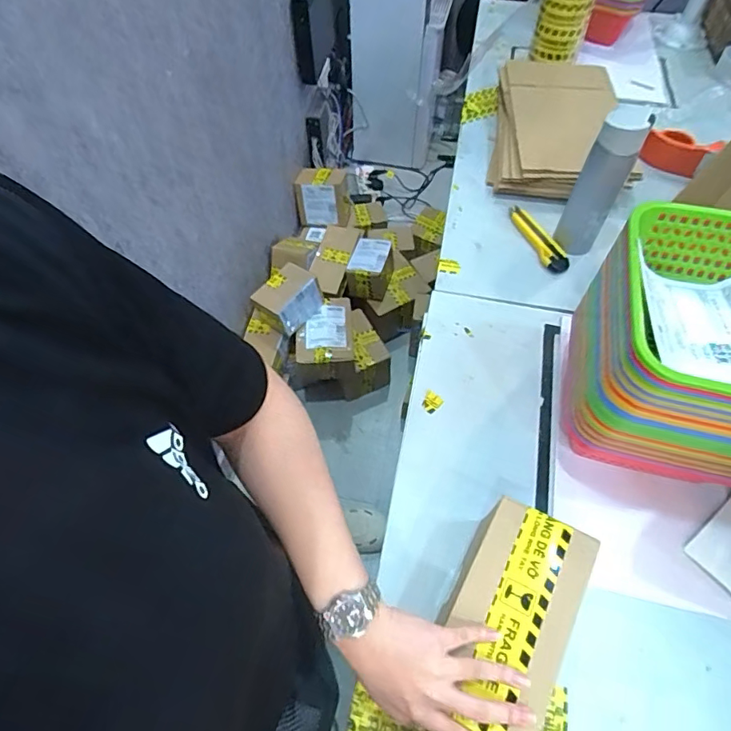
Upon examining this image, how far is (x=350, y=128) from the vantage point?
198.8cm

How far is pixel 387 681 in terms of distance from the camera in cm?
40.8

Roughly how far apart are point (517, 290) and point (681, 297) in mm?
271

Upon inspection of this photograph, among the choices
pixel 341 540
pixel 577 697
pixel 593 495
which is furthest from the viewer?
pixel 593 495

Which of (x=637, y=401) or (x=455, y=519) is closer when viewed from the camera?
(x=637, y=401)

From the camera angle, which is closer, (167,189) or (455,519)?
(455,519)

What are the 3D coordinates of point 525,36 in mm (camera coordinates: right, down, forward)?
(341, -703, 1078)

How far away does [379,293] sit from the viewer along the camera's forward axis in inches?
61.00

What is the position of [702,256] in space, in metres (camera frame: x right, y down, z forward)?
(0.372, -0.120, 0.556)

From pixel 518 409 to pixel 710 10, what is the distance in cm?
111.9

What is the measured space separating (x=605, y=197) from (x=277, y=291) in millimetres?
837

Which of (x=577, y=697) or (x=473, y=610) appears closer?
(x=473, y=610)

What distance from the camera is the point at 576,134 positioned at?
35.37 inches

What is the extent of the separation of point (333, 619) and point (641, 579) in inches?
15.43

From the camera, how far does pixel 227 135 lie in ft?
3.50

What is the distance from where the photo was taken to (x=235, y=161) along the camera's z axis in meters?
1.15

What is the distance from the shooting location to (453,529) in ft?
1.97

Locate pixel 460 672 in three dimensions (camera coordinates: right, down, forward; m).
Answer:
(0.079, 0.254, 0.418)

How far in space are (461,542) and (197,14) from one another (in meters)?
0.96

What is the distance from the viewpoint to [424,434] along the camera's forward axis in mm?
673

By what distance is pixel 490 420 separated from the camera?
68.8 cm

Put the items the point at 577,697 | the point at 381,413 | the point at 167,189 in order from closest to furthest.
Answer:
the point at 577,697 → the point at 167,189 → the point at 381,413

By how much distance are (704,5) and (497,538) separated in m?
1.35
